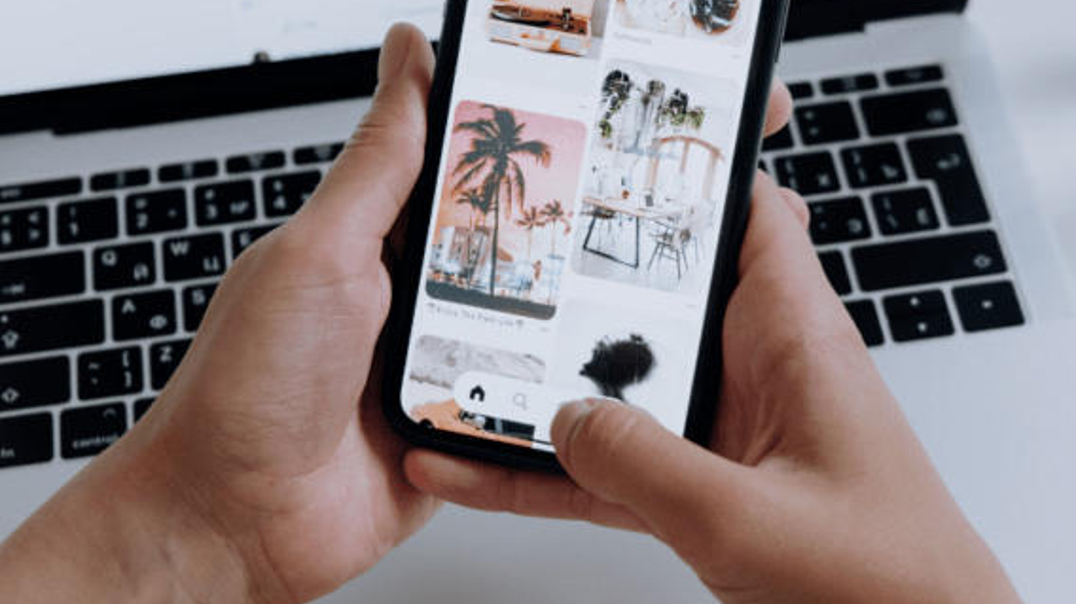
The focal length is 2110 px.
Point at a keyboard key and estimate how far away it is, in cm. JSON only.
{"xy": [927, 262], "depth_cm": 54.5}
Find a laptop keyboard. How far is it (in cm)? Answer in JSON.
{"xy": [192, 220], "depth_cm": 55.9}
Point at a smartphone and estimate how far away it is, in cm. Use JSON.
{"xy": [591, 122], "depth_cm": 48.0}
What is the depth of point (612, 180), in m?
0.479
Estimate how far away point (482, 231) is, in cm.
48.2
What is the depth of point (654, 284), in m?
0.482
